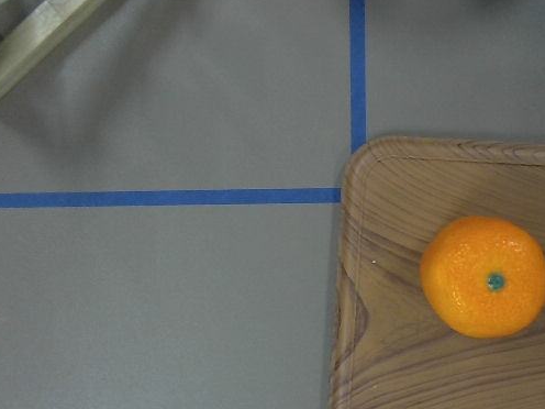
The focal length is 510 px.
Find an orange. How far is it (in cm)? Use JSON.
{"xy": [485, 275], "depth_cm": 28.2}
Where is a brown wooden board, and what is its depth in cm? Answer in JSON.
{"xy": [512, 382], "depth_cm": 33.1}
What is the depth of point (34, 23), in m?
0.319
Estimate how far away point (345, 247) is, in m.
0.330
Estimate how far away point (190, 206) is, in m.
0.341
